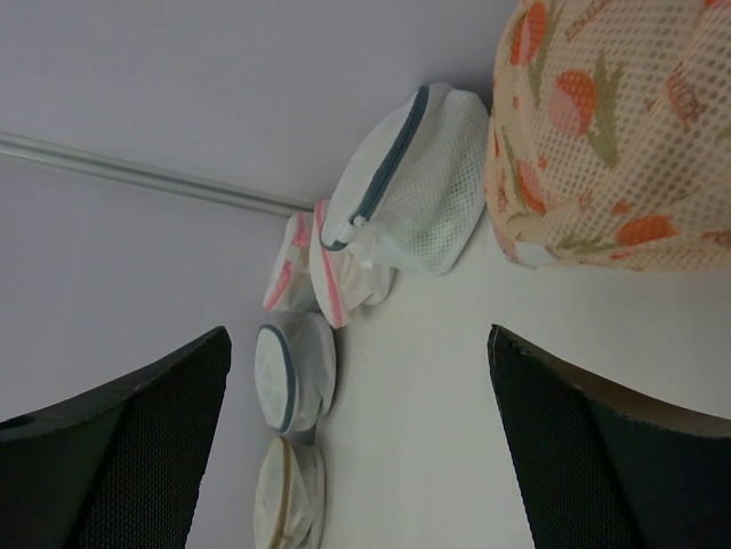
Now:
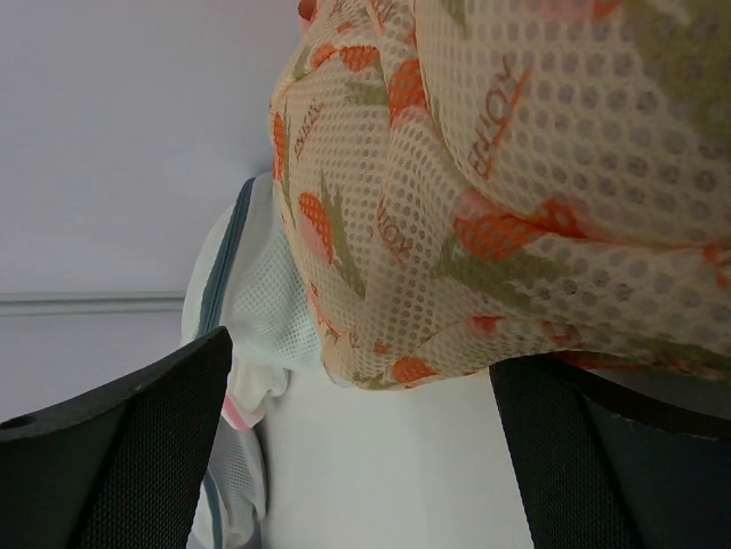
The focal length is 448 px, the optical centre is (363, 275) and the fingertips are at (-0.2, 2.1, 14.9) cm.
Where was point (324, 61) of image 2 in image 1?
out of view
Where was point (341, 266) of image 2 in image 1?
[597, 136]
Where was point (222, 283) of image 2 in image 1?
[392, 169]
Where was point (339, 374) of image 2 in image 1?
[542, 242]
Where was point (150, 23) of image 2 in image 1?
out of view
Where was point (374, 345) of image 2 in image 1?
[614, 205]
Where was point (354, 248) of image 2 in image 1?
[621, 118]
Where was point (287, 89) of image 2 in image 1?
out of view
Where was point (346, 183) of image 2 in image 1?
[633, 59]
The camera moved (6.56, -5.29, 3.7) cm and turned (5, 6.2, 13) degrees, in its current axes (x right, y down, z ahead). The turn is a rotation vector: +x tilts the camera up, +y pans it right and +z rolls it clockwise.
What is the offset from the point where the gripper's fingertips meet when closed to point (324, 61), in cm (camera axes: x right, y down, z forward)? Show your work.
In image 1: out of view, so can't triangulate
Depth by eye ≈ 14.7 cm
Right of the camera = (x - centre x) · depth / focal length = (324 - 363) · 14.7 / 448 = -1.3 cm
Down from the camera = (y - centre y) · depth / focal length = (61 - 275) · 14.7 / 448 = -7.0 cm
From the fingertips = (right, down, depth) - fingertips = (-1.3, -7.0, 14.7) - (-0.2, 2.1, 14.9) = (-1.1, -9.1, -0.2) cm
If I closed now, would that point be between the fingertips? no
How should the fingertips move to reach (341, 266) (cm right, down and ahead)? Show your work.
In image 1: (597, 136)
Lens distortion: small
With the camera's turn undone = (597, 136) rotated by (-5, -6.2, -13) degrees = (504, 143)
Parallax in x = 504 - 341 = 163 px
Pixels from centre = 504 - 363 = 141 px
Depth = (focal length · move right - pixels from centre · move ahead) / parallax = (448 · 6.56 - 141 · 3.7) / 163 = (2938.88 - 521.7) / 163 = 2417.18 / 163 = 14.8 cm
Right of the camera = (x - centre x) · depth / focal length = (341 - 363) · 14.8 / 448 = -0.7 cm
Down from the camera = (y - centre y) · depth / focal length = (266 - 275) · 14.8 / 448 = -0.3 cm
From the fingertips = (right, down, depth) - fingertips = (-0.7, -0.3, 14.8) - (-0.2, 2.1, 14.9) = (-0.5, -2.4, -0.1) cm
If I closed now, would that point be between the fingertips? no
